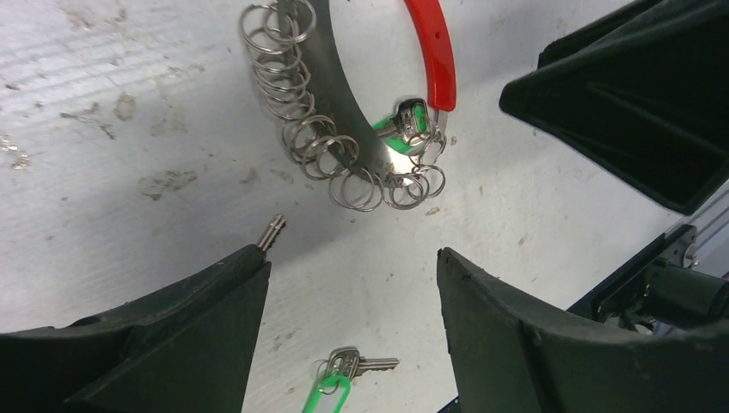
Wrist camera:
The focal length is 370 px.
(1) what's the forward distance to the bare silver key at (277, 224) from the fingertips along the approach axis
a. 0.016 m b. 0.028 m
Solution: b.
